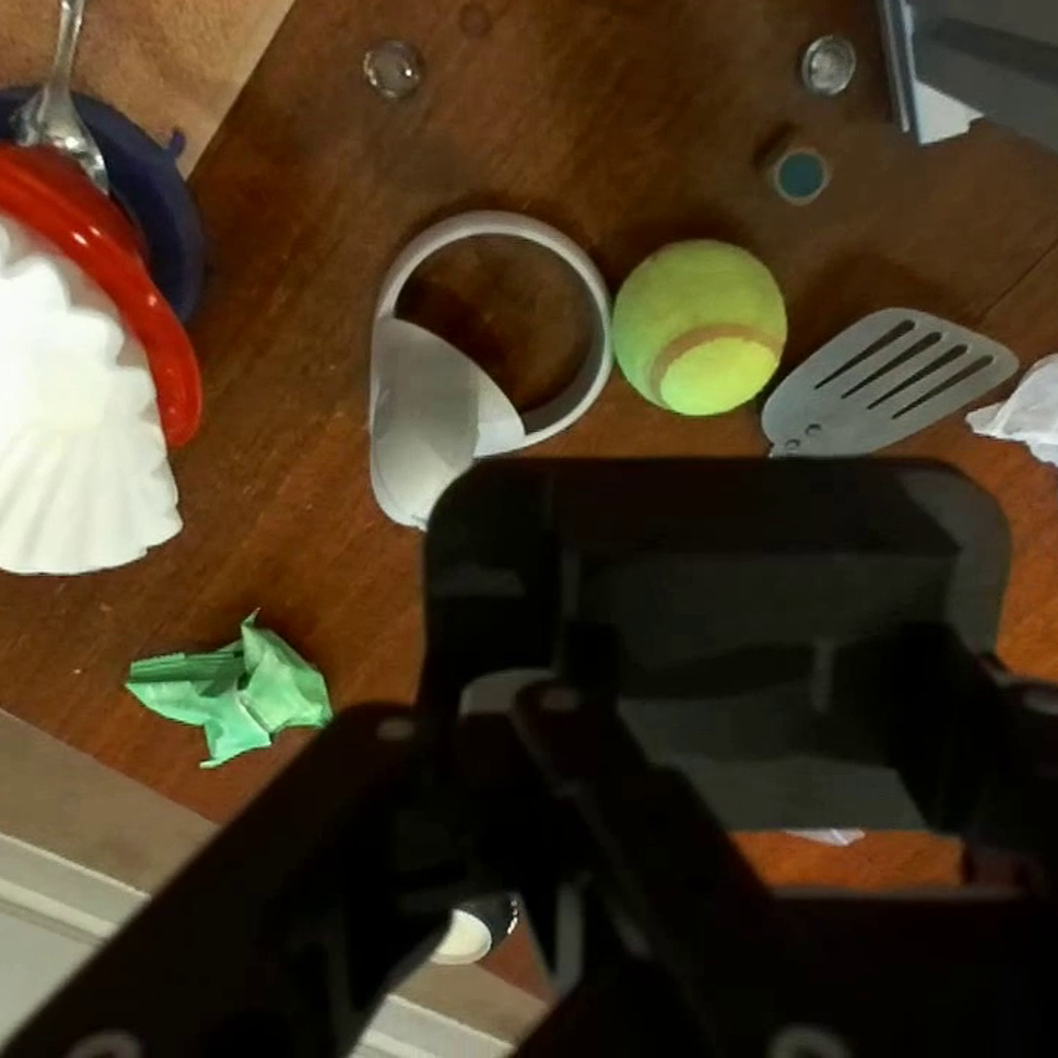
[request] Suppose the image is rotated so its left edge becomes the top edge. Would the slotted spatula at pixel (889, 385) be above or below the white controller at pixel (422, 418)?
Options: below | above
[reply] below
[request] Using only one horizontal arrow key, which one, right or left, walks a crosshair from the white controller at pixel (422, 418) onto the tennis ball at pixel (700, 325)?
Options: right | left
[reply] right
[request] If the image were rotated 90 degrees clockwise, would the tennis ball at pixel (700, 325) be above or below the slotted spatula at pixel (889, 385)?
Options: above | below
[reply] above
